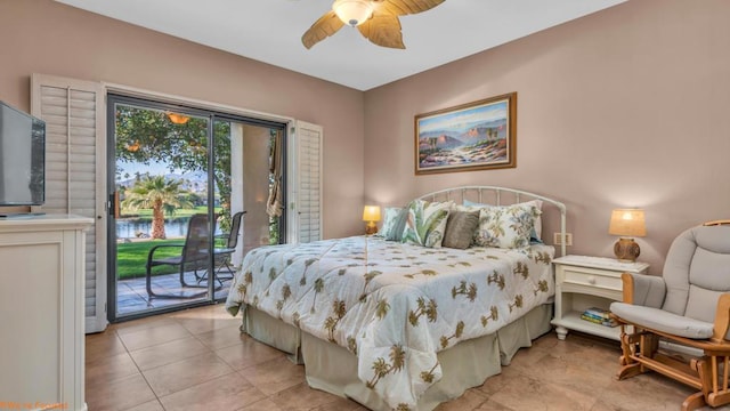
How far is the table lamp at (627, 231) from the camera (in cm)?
267.4
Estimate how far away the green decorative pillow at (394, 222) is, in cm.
359.9
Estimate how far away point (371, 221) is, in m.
4.691
